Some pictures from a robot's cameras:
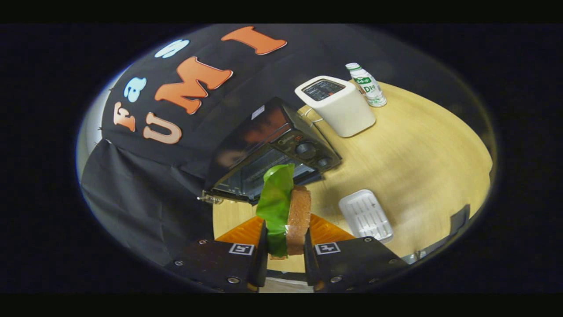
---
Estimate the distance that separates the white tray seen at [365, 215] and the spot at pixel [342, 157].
roughly 6.8 inches

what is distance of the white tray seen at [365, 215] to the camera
roughly 9.5 inches

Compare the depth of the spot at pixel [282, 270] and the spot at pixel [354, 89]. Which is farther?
the spot at pixel [282, 270]

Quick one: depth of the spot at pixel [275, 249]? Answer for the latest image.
roughly 4.0 inches

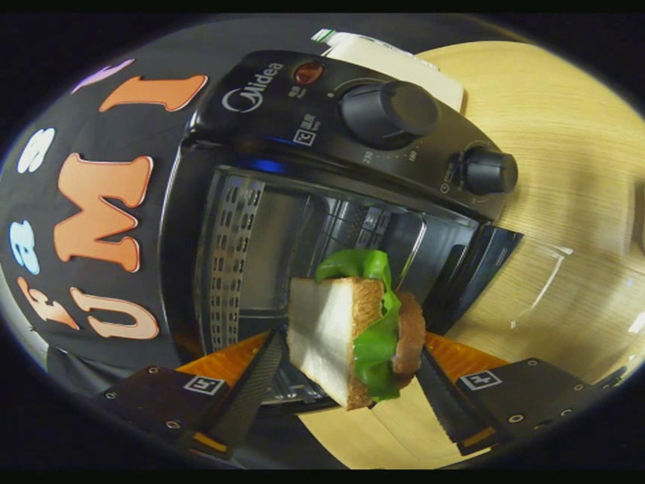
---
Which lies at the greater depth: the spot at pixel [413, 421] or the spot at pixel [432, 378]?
the spot at pixel [413, 421]

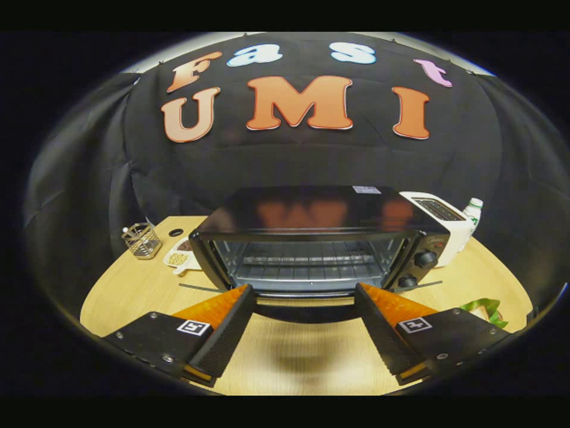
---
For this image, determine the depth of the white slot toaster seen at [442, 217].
roughly 12.9 inches

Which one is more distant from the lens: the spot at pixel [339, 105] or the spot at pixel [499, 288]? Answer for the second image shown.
the spot at pixel [499, 288]

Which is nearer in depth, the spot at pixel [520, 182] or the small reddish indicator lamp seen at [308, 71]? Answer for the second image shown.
the small reddish indicator lamp seen at [308, 71]

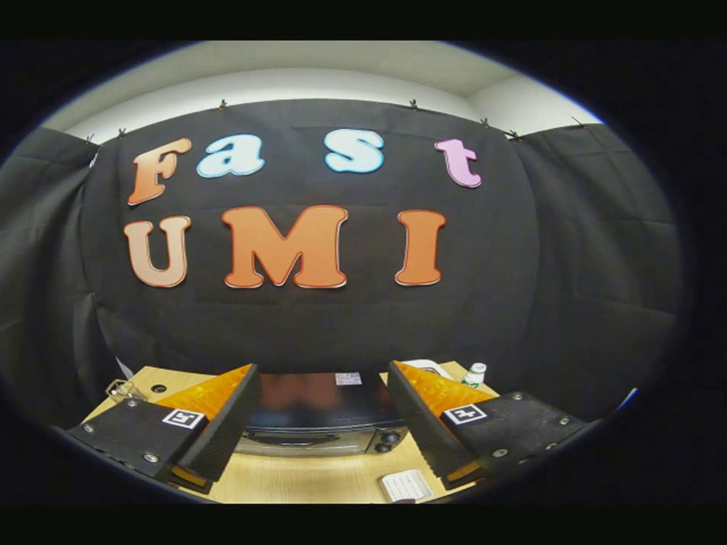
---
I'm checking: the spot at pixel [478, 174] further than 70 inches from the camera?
no

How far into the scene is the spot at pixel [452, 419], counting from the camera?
roughly 2.9 inches

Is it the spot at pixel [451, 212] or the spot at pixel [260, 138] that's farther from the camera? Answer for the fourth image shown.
the spot at pixel [451, 212]

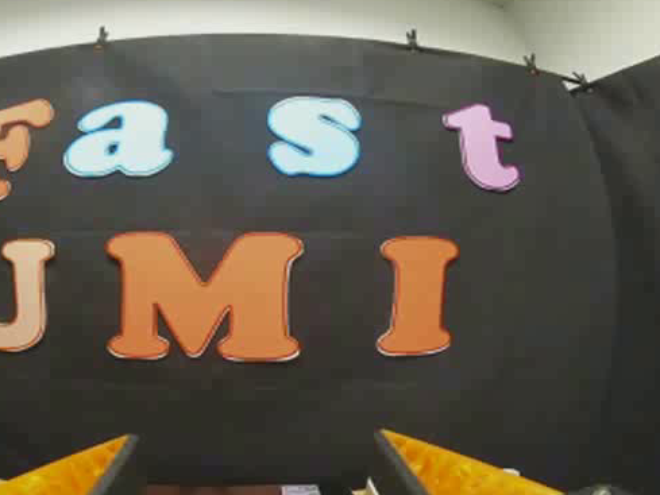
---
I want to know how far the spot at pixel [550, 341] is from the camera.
roughly 36.0 inches

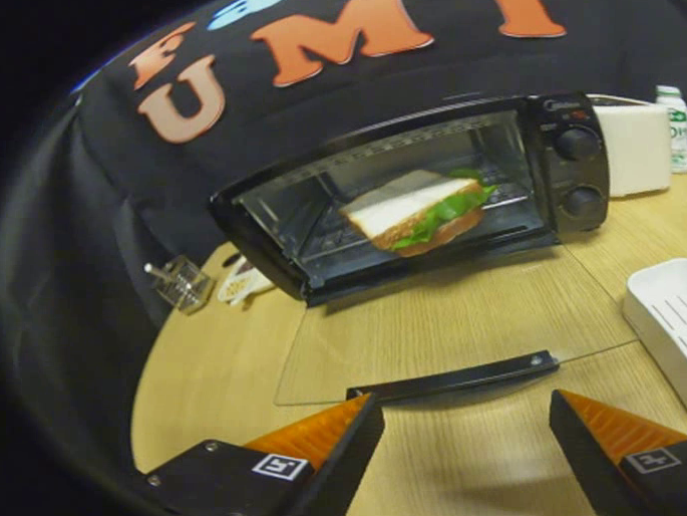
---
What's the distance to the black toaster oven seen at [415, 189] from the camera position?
roughly 12.5 inches

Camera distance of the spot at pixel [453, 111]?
roughly 9.1 inches

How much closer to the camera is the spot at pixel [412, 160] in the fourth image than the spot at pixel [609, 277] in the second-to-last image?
9.2 inches

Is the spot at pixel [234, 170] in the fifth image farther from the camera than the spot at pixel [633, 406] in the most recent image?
yes

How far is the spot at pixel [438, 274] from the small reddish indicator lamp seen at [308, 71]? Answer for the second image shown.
roughly 6.4 inches

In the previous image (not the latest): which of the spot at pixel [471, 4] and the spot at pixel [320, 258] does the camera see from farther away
the spot at pixel [471, 4]

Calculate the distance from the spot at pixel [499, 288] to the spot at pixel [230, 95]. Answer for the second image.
roughly 7.7 inches

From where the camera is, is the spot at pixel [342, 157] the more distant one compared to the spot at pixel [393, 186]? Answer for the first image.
yes

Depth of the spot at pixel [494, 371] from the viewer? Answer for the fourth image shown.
roughly 35.8 inches

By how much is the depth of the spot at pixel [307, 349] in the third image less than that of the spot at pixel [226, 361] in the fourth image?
18.2 inches

